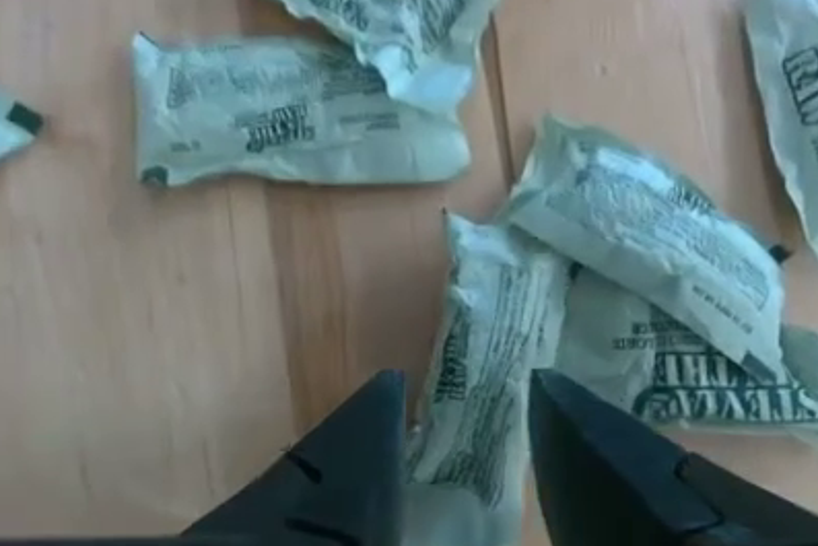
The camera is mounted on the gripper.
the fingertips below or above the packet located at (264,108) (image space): below
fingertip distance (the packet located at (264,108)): 0.062 metres
